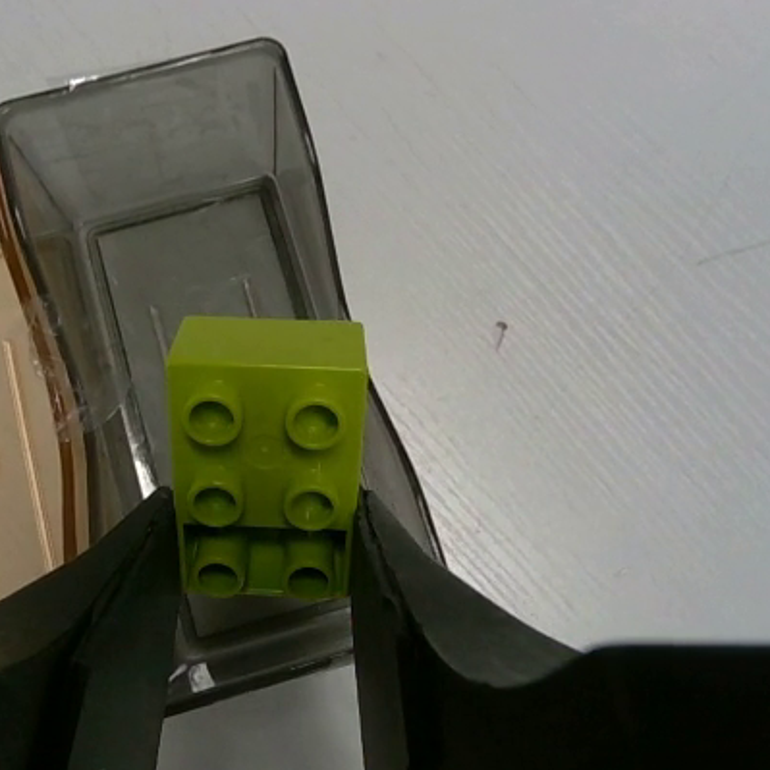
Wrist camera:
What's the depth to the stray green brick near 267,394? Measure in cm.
approx. 12.3 cm
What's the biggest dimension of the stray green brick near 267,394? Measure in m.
approx. 0.052 m
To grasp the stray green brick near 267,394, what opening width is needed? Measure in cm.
approx. 3.2 cm
